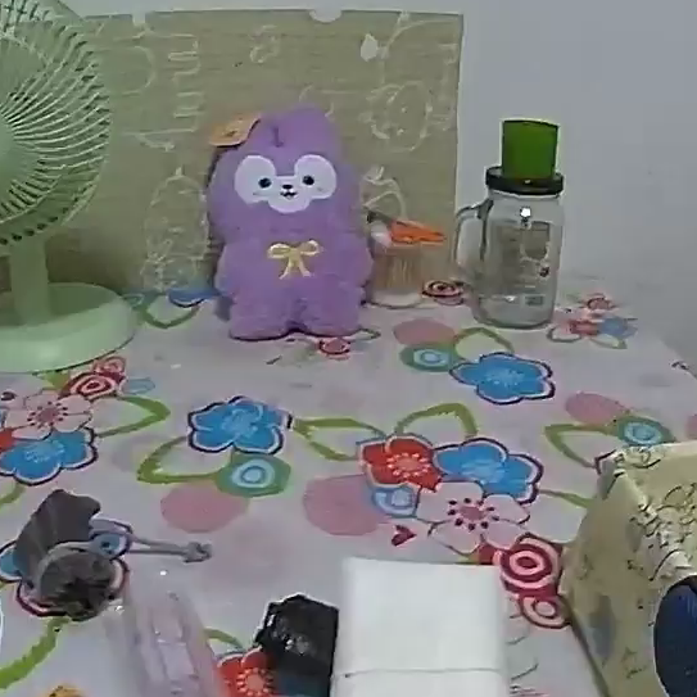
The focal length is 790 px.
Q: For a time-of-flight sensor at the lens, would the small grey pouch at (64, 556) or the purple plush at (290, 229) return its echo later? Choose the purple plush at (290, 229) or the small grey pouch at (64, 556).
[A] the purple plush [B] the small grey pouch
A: [A]
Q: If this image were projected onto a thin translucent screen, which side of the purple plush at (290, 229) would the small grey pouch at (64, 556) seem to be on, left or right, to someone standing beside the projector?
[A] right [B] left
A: [B]
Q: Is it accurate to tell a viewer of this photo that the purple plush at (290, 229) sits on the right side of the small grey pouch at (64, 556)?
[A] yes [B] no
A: [A]
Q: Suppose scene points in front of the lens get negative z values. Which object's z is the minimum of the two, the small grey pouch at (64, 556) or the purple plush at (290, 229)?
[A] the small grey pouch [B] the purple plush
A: [B]
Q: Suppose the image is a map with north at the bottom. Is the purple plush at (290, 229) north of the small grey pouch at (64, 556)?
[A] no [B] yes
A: [A]
